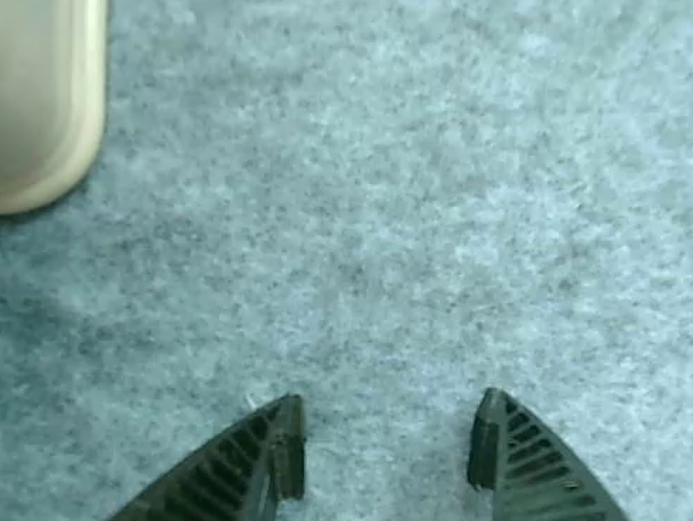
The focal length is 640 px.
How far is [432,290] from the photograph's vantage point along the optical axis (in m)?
0.135

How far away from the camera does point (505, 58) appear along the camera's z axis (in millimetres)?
145

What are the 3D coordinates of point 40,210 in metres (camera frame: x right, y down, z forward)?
(-0.062, -0.010, 0.131)

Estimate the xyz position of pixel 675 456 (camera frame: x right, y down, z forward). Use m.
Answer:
(0.072, 0.043, 0.139)

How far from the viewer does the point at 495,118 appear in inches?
5.66

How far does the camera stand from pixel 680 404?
14.0 centimetres

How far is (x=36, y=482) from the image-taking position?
0.393 ft

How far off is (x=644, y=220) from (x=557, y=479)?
0.070m

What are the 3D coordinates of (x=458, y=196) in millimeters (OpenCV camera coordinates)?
(25, -14, 141)

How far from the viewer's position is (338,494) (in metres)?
0.129

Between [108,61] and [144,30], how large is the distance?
0.010 metres

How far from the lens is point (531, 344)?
0.139m

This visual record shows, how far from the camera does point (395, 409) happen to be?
5.17 inches

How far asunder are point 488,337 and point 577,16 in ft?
0.247

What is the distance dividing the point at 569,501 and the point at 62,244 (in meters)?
0.106

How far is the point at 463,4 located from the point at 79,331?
0.108 meters

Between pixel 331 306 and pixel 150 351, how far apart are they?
0.038 m

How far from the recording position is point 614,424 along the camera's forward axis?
13.9cm
